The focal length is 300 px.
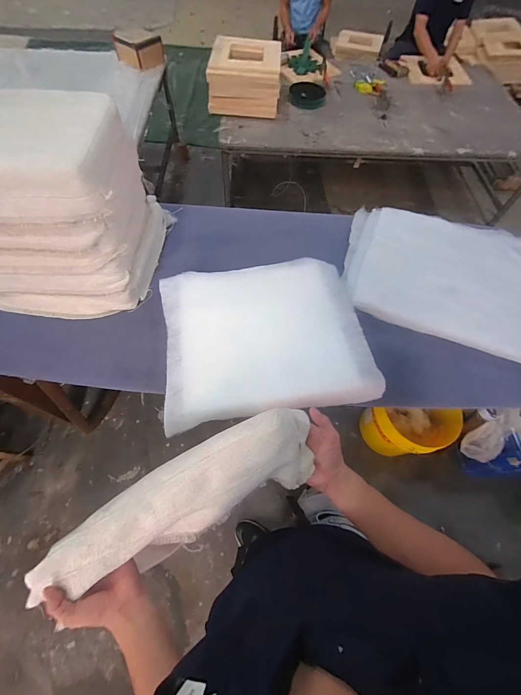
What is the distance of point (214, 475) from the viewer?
461 millimetres

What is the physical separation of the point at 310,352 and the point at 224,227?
1.947ft

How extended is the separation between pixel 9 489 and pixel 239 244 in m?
1.40

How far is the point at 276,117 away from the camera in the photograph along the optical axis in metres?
1.81

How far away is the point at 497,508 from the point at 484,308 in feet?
3.50

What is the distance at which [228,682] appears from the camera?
0.23 meters

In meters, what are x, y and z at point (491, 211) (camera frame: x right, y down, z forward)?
(1.618, -0.950, 2.118)

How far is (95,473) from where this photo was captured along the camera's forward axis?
1.33 m

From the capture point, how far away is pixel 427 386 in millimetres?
930

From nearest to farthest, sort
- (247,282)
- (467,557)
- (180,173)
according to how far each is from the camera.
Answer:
1. (467,557)
2. (247,282)
3. (180,173)

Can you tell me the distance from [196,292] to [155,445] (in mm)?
882

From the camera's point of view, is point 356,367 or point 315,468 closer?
point 315,468

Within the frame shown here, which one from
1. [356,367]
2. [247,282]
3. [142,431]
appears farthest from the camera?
[142,431]

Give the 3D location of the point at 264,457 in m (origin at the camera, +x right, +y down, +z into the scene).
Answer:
(0.006, 0.166, 0.460)

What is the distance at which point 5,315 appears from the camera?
905 millimetres

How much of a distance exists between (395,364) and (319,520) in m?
0.52

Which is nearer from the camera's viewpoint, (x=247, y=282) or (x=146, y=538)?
(x=146, y=538)

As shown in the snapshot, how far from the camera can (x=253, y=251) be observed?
1073mm

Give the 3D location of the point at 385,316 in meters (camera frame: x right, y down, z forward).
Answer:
(0.397, -0.099, 0.961)

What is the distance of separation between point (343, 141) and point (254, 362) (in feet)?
5.20

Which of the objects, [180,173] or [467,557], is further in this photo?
[180,173]

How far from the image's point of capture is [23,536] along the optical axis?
4.016ft

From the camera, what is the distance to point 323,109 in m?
1.86
